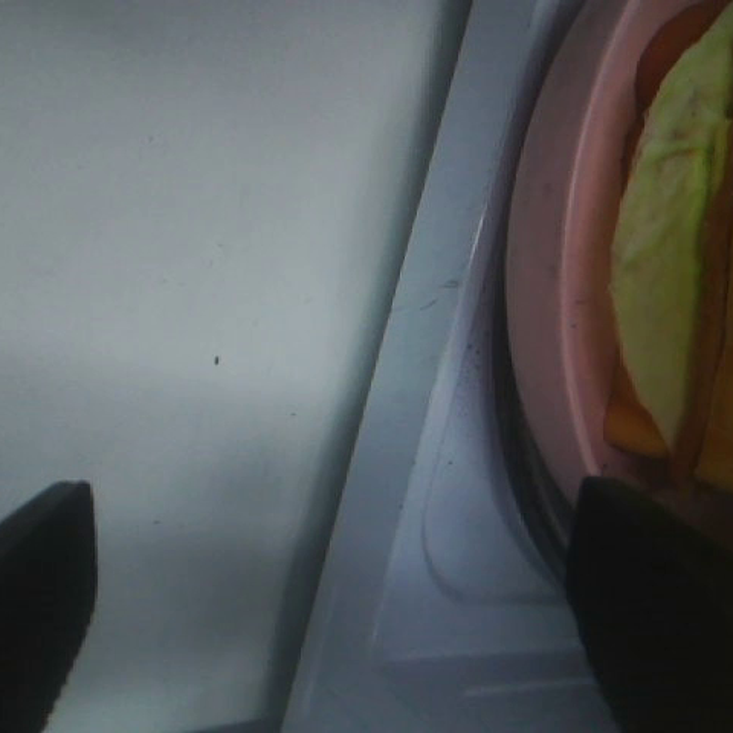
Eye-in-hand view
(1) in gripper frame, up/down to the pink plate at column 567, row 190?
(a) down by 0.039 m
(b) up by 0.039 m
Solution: (b)
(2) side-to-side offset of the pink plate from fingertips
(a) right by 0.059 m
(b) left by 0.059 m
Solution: (a)
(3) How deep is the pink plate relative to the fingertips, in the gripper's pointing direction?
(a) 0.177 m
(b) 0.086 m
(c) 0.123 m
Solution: (b)
